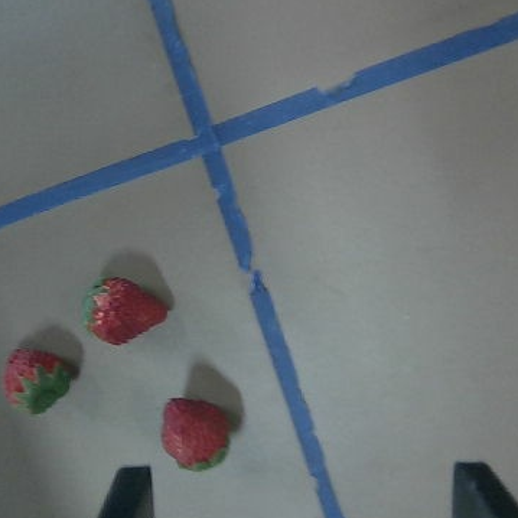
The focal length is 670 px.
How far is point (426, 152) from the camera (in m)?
0.280
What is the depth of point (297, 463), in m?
0.331
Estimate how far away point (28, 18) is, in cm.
30.6
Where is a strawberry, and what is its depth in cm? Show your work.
Pixel: (195, 430)
Endpoints: (192, 469), (199, 400)
Apparent size = √((199 - 192)² + (469 - 400)²) = 69 px
Physical size ≈ 3.1 cm
Distance = focal length · physical size / apparent size = 670 · 3.1 / 69 = 30.1 cm
